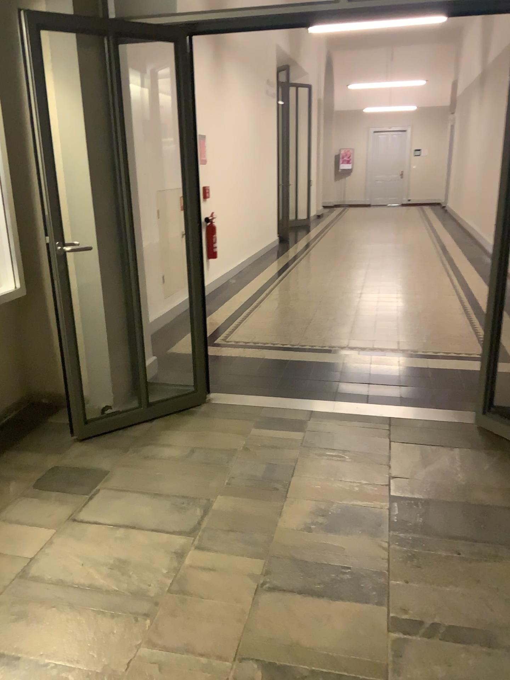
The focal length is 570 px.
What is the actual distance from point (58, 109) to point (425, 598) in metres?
2.57

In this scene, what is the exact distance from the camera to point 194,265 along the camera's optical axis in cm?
327

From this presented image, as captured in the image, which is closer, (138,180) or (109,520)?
(109,520)

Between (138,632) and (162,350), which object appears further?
(162,350)

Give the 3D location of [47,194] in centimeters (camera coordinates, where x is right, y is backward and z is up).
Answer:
(-96, -265, 65)

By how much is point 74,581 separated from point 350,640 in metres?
0.99

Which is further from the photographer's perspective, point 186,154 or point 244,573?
point 186,154

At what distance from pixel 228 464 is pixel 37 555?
0.97 meters

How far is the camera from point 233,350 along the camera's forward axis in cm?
442

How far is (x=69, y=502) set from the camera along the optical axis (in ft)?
8.24

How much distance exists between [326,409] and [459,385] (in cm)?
97

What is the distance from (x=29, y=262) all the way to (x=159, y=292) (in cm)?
124

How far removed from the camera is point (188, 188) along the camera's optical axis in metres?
3.15

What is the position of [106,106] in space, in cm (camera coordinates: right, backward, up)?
(-81, -311, 124)

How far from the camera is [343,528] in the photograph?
231cm

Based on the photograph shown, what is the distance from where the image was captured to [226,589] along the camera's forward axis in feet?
6.53

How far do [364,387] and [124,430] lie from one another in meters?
1.54

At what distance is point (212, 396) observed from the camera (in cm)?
359

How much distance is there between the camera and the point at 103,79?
3.07 m

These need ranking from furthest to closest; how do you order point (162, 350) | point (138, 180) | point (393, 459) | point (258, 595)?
point (138, 180)
point (162, 350)
point (393, 459)
point (258, 595)

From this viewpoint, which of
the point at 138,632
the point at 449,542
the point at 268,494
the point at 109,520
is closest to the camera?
the point at 138,632

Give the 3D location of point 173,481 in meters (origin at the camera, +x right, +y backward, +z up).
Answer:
(-0.38, -2.67, -0.70)

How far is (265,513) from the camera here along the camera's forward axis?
2418 mm
